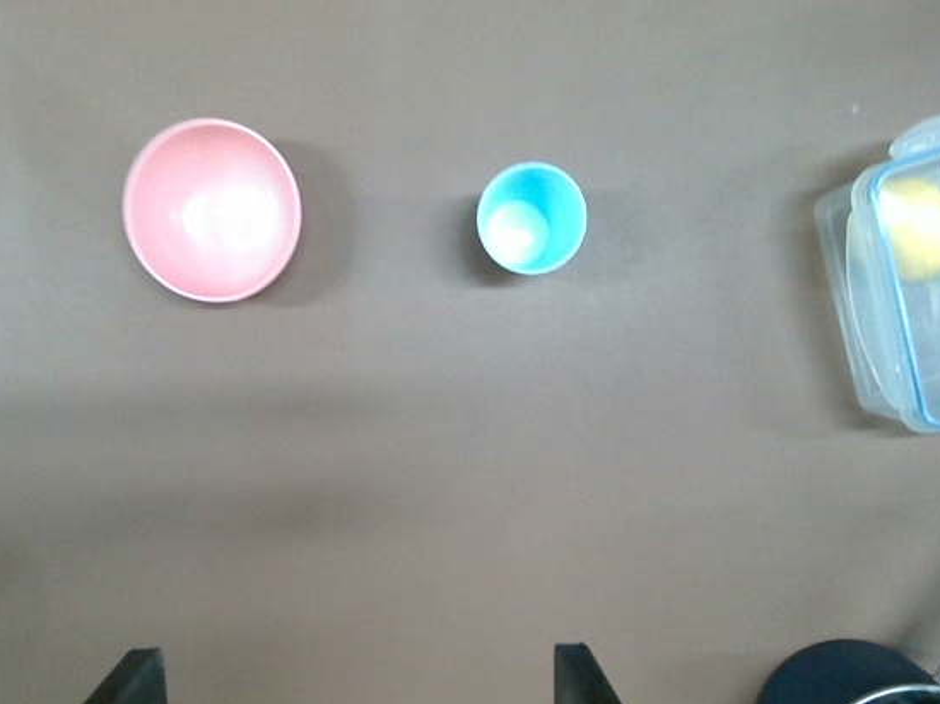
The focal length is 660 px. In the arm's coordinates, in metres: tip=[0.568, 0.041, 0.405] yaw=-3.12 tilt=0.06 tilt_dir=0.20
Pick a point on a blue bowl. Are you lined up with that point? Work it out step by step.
Blue bowl: at (532, 209)
Spot straight below the gripper: (416, 421)
Error right in the image ≈ 0.095 m
Error up in the image ≈ 0.173 m
Image right, in the arm's axes = (cos(yaw), sin(yaw)) = (cos(-3.12), sin(-3.12)) = (-1.000, -0.022)
Image up, in the arm's axes = (-sin(yaw), cos(yaw)) = (0.022, -1.000)
Move = error right * image right + error up * image up = 0.095 * (-1.000, -0.022) + 0.173 * (0.022, -1.000) = (-0.091, -0.175) m
Target = tip + move = (0.568, 0.041) + (-0.091, -0.175) = (0.477, -0.134) m
Length of the move = sqrt((-0.091)^2 + (-0.175)^2) = 0.197 m
Lined up (within 0.02 m)? 0.197 >= 0.02, so no
